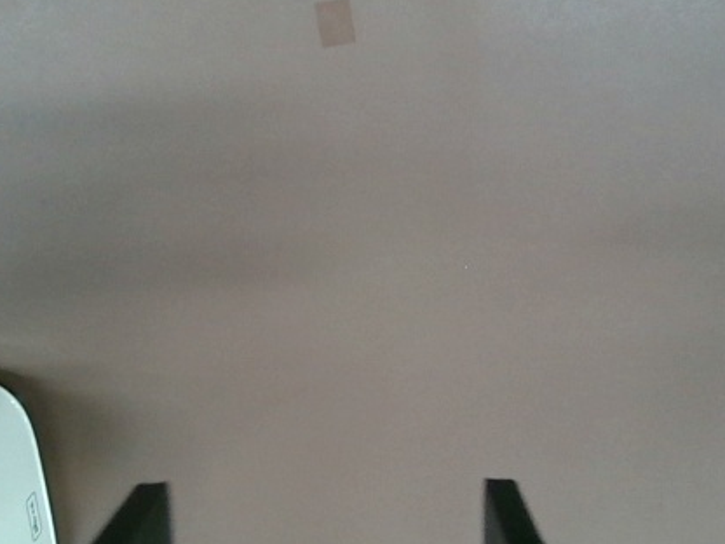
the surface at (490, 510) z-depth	0.14 m
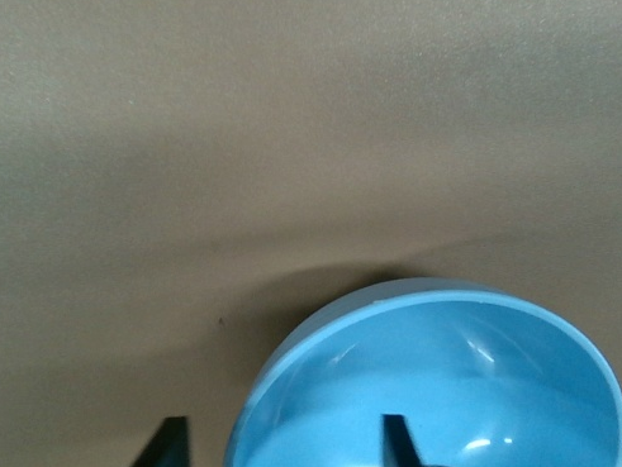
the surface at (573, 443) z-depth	0.17 m
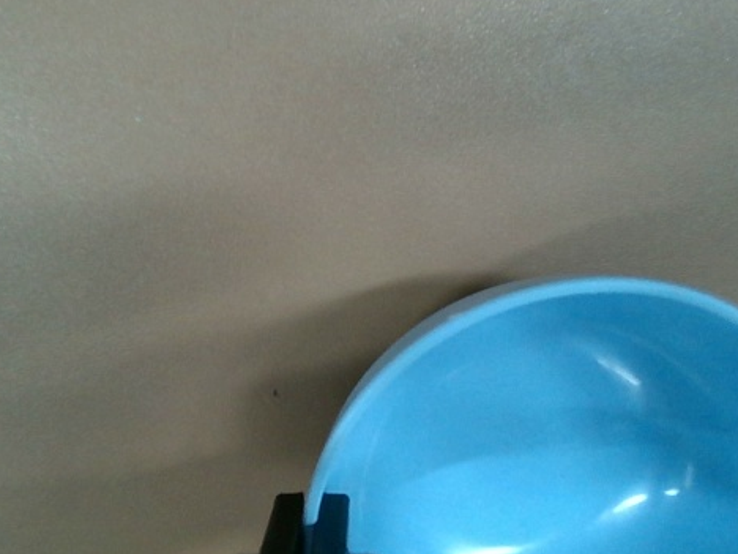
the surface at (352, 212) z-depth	0.17 m
